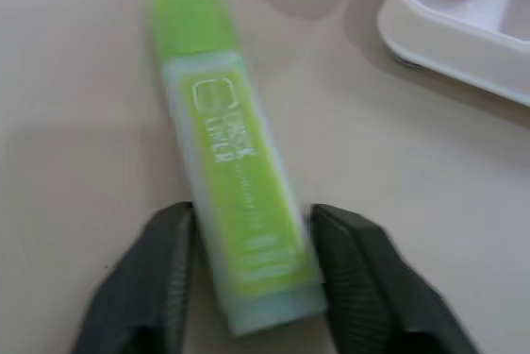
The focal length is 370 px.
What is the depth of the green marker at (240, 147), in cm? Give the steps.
Physical size: about 2.5 cm
Opposite edges: (183, 163), (273, 139)
Size in pixels = sqrt((273 - 183)^2 + (163 - 139)^2) = 93 px
Depth = focal length * physical size / size in pixels = 370 * 2.5 / 93 = 9.9 cm
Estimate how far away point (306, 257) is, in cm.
8.7
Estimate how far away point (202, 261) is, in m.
0.10
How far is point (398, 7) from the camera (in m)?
0.11
